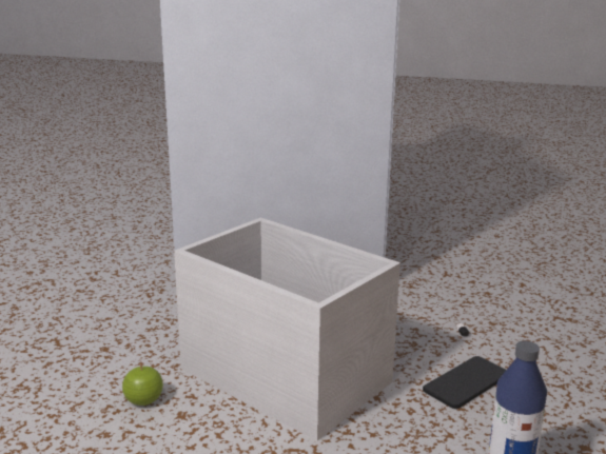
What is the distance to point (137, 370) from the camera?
3.707 feet

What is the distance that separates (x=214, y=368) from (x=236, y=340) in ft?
0.290

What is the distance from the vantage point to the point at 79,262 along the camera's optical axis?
1.641 meters

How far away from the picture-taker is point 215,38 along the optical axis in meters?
1.284

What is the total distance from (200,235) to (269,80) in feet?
1.087

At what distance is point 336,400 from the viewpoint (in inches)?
42.25

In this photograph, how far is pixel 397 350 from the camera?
129.6cm

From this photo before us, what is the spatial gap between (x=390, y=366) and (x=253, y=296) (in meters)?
0.279

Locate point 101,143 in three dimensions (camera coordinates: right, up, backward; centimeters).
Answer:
(-71.8, 29.8, -259.6)

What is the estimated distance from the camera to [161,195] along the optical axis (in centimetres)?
207.9

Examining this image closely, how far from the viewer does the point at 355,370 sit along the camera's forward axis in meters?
1.095

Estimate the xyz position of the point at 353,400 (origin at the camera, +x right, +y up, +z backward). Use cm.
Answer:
(7.9, -27.0, -111.3)

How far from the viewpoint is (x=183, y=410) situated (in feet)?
3.703

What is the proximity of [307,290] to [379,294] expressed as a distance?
197mm

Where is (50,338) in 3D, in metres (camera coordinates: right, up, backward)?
(-0.459, -0.203, -1.330)

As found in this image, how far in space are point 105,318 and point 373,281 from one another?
59.3 cm

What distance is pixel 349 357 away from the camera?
3.513 feet

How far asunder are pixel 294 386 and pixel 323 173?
0.490m
